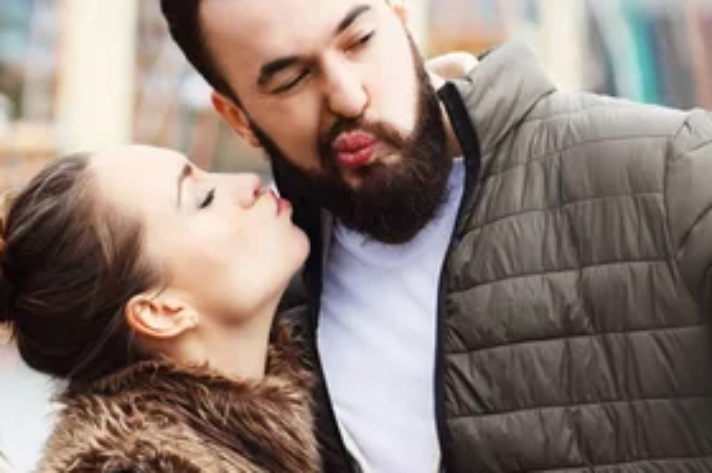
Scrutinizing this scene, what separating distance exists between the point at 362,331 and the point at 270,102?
0.24m

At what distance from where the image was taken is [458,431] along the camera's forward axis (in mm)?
1742

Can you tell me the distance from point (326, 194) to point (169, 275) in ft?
0.56

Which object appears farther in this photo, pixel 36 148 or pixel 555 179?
pixel 36 148

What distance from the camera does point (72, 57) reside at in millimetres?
5871

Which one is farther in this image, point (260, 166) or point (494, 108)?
point (260, 166)

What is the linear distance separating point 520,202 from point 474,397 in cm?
18

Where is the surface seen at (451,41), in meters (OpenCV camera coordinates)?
(0.55, -1.13, 11.48)

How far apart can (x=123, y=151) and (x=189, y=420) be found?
29 cm

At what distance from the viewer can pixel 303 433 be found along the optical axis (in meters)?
1.87

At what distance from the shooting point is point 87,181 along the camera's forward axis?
1.93 meters

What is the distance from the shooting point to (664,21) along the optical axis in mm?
15195

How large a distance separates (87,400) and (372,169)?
0.34m

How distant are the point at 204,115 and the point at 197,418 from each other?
5985 mm

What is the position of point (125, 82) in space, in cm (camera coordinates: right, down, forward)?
(-68, -46, 598)

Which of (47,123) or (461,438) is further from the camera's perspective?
(47,123)

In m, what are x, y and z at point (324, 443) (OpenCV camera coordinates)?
(-0.03, 0.20, 1.90)

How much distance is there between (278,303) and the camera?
2.01 meters

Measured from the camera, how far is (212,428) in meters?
1.83

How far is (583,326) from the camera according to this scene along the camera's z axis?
1.71m

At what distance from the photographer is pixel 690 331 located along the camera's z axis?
5.48 ft
